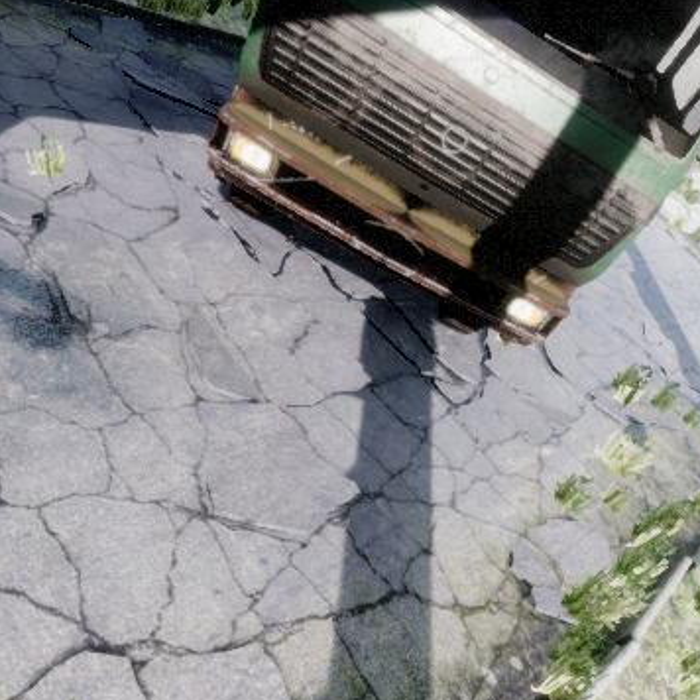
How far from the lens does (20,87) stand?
610 centimetres

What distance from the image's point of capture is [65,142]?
5609mm

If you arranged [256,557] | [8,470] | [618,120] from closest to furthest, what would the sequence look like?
1. [8,470]
2. [256,557]
3. [618,120]

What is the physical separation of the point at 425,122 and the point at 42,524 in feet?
10.8

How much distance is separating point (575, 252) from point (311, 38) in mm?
2242

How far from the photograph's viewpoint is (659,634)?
15.4ft

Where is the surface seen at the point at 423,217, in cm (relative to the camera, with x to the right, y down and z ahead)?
(53, -94, 476)

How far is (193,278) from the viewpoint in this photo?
205 inches

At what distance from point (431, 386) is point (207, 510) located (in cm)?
271

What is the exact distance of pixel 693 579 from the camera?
5461 millimetres

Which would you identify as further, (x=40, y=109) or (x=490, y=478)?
(x=40, y=109)

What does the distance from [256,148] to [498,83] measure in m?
1.64

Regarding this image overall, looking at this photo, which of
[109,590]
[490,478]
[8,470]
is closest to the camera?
[109,590]

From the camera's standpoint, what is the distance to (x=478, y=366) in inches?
245

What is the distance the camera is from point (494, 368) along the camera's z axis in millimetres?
6349

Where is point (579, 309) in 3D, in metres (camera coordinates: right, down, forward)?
(3.18, -0.51, 8.92)

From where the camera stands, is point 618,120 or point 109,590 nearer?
point 109,590

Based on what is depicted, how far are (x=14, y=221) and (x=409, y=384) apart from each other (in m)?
3.30

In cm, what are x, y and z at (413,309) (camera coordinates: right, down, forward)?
(65, -38, 657)

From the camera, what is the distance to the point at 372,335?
5807 mm

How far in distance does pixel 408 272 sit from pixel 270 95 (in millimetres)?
1508

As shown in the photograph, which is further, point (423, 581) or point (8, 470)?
point (423, 581)

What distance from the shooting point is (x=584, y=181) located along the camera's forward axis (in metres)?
4.34
